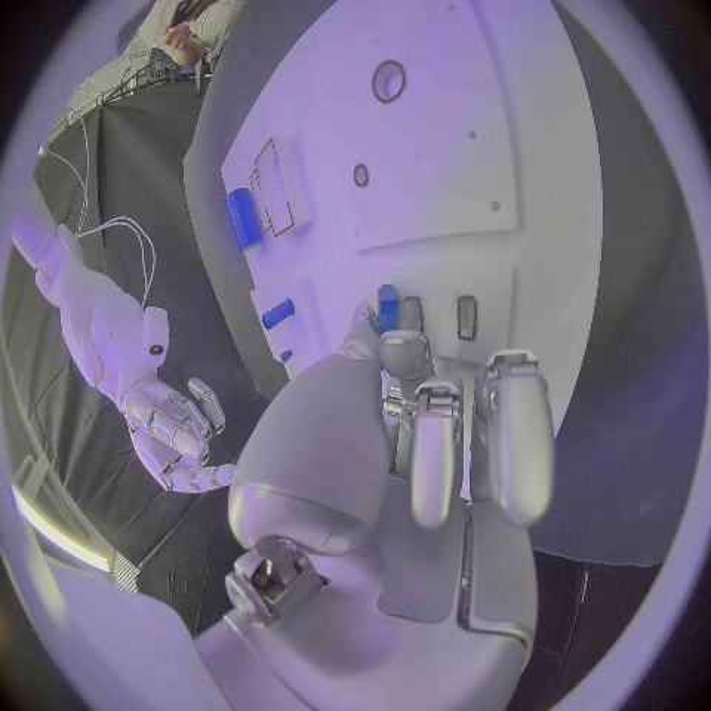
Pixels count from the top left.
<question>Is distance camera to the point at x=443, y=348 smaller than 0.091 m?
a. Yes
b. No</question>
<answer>b.</answer>
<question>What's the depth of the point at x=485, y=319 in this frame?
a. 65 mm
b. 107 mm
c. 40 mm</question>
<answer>b.</answer>
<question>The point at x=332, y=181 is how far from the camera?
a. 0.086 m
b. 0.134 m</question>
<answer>b.</answer>
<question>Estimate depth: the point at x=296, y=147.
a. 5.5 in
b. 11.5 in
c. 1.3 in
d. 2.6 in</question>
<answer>a.</answer>
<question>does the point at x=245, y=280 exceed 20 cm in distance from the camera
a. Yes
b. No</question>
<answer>a.</answer>
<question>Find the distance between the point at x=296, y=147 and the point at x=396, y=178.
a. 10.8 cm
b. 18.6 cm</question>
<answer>a.</answer>
